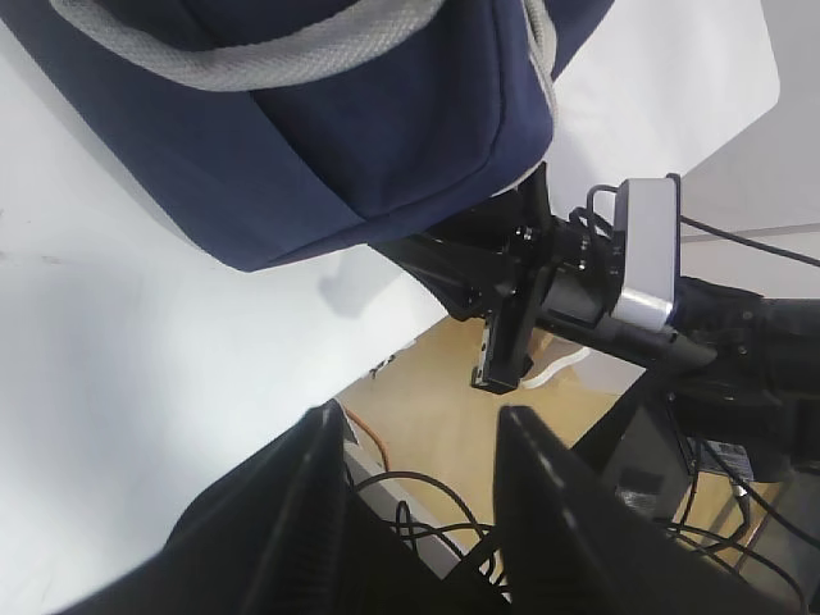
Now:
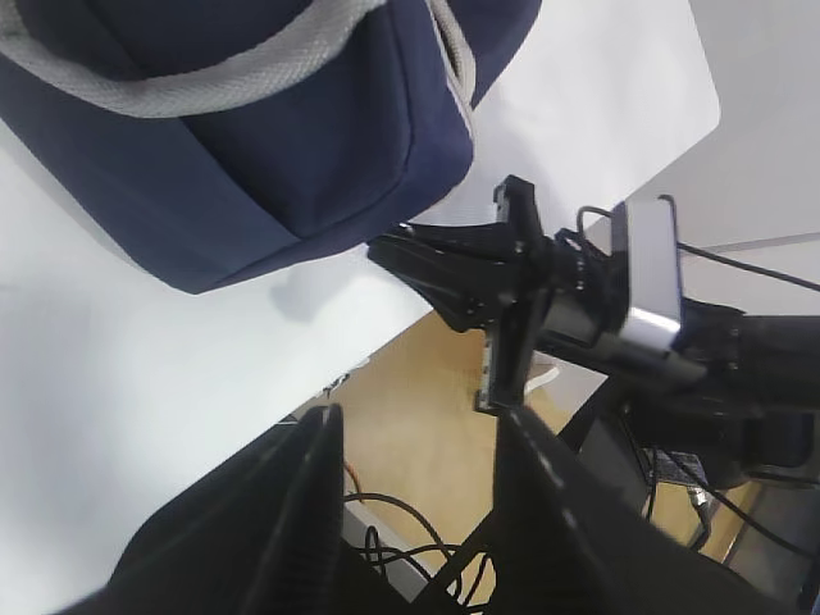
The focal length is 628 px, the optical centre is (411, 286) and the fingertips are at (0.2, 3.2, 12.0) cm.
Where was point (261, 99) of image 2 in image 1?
[339, 72]
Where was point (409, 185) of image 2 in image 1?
[494, 166]
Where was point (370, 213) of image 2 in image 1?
[447, 195]
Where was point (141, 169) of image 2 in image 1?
[203, 144]
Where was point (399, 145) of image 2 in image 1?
[487, 124]
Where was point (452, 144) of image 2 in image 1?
[536, 122]
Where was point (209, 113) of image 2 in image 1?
[282, 87]
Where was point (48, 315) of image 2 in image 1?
[99, 290]
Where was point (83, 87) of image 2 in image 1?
[150, 57]
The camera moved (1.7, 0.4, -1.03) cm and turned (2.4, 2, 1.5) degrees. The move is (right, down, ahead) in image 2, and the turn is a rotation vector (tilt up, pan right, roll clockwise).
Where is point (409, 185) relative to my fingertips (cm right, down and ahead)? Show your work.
Match in image 1: (494, 166)
Lens distortion: small
Corrected for the turn = (494, 166) rotated by (-2.4, -2, -1.5) degrees = (468, 192)
Parallax in x = 468 - 409 = 59 px
Pixels from centre = 468 - 411 = 57 px
Depth = (focal length * move right - pixels from centre * move ahead) / parallax = (628 * 1.7 - 57 * (-1.03)) / 59 = (1067.6 - (-58.71)) / 59 = 1126.31 / 59 = 19.1 cm
Right of the camera = (x - centre x) * depth / focal length = (409 - 411) * 19.1 / 628 = -0.1 cm
Down from the camera = (y - centre y) * depth / focal length = (185 - 286) * 19.1 / 628 = -3.1 cm
From the fingertips = (right, down, depth) - fingertips = (-0.1, -3.1, 19.1) - (0.2, 3.2, 12.0) = (-0.3, -6.3, 7.1) cm
Is that point where the fingertips would close? no
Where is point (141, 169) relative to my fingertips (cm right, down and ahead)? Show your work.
Match in image 1: (203, 144)
Lens distortion: small
Corrected for the turn = (203, 144) rotated by (-2.4, -2, -1.5) degrees = (177, 176)
Parallax in x = 177 - 141 = 36 px
Pixels from centre = 177 - 411 = -234 px
Depth = (focal length * move right - pixels from centre * move ahead) / parallax = (628 * 1.7 - (-234) * (-1.03)) / 36 = (1067.6 - 241.02) / 36 = 826.58 / 36 = 23.0 cm
Right of the camera = (x - centre x) * depth / focal length = (141 - 411) * 23.0 / 628 = -9.9 cm
Down from the camera = (y - centre y) * depth / focal length = (169 - 286) * 23.0 / 628 = -4.3 cm
From the fingertips = (right, down, depth) - fingertips = (-9.9, -4.3, 23.0) - (0.2, 3.2, 12.0) = (-10.1, -7.5, 11.0) cm
Is that point where the fingertips would close? no
